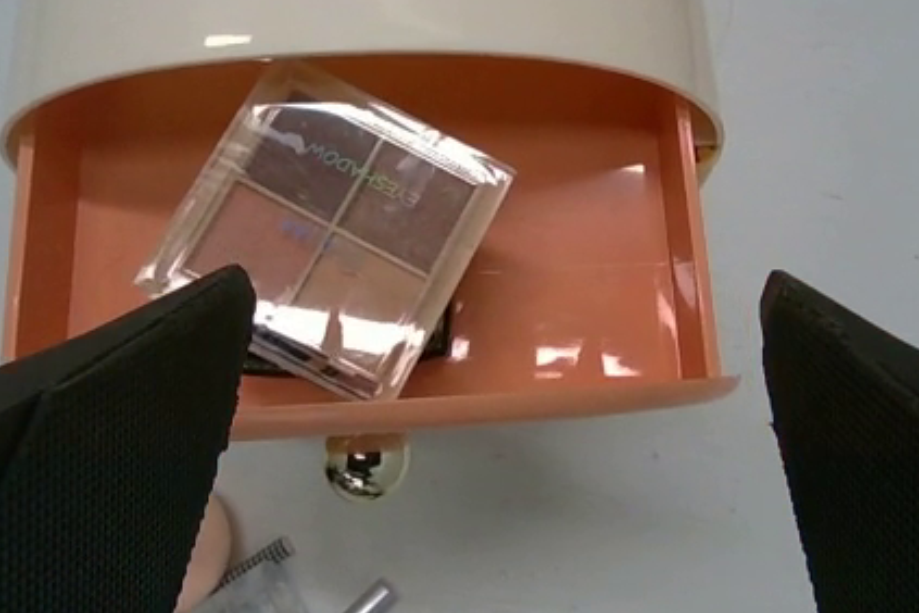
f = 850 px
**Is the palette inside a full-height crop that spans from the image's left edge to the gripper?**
yes

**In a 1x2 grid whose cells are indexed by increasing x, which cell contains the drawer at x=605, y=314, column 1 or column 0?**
column 1

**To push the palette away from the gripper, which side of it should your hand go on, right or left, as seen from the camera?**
right

